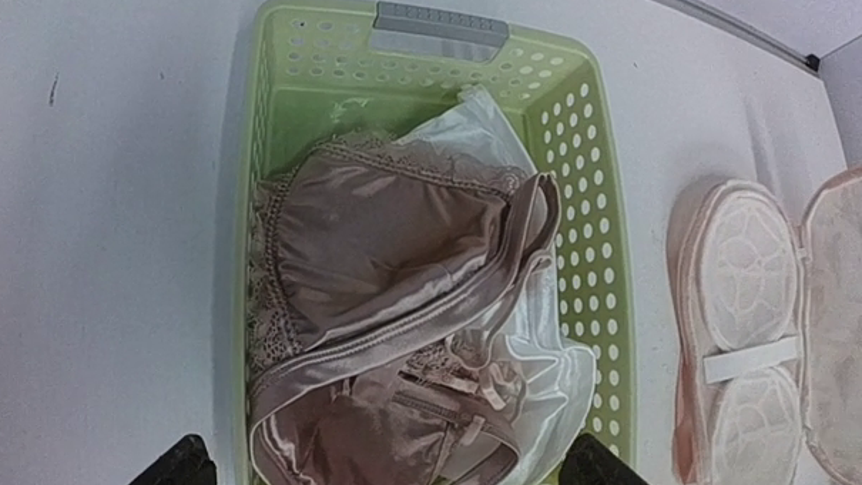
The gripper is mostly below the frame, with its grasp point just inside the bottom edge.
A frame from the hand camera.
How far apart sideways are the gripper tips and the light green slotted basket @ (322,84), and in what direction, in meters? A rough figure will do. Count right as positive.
-0.04
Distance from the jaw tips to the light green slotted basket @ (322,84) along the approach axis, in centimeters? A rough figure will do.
25
